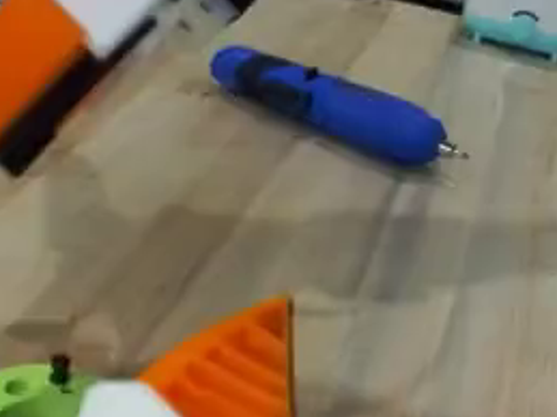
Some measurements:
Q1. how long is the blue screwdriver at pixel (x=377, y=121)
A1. Approximately 21.5 centimeters.

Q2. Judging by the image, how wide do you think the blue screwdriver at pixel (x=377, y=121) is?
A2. 4.1 centimeters or so.

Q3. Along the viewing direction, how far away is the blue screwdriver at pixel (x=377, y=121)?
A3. About 58.0 centimeters.

